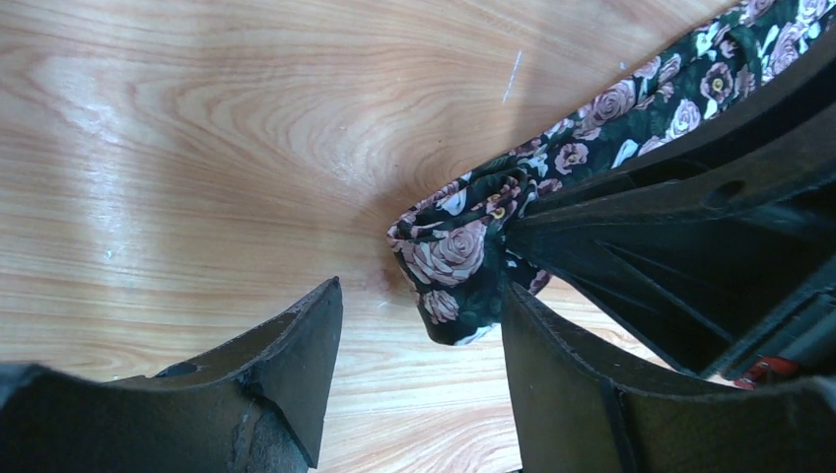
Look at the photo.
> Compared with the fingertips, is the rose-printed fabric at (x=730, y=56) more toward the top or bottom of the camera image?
top
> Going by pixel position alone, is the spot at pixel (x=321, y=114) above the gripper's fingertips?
yes
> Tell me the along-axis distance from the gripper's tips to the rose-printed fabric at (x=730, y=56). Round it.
15 centimetres
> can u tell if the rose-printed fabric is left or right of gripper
right
